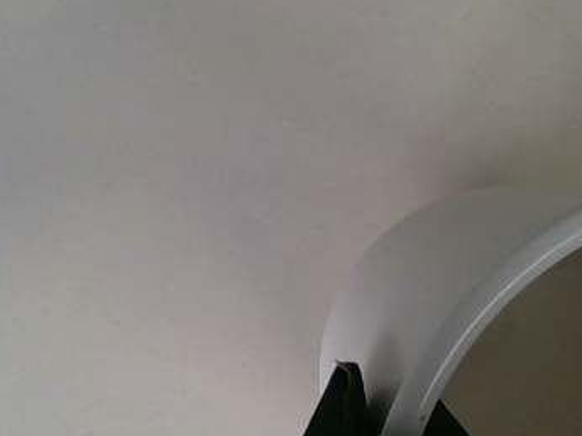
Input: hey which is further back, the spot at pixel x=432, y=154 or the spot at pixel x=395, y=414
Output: The spot at pixel x=432, y=154 sits farther back.
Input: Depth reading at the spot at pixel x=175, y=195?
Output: 7.5 in or so.
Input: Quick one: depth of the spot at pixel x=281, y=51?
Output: Close to 7.6 in.
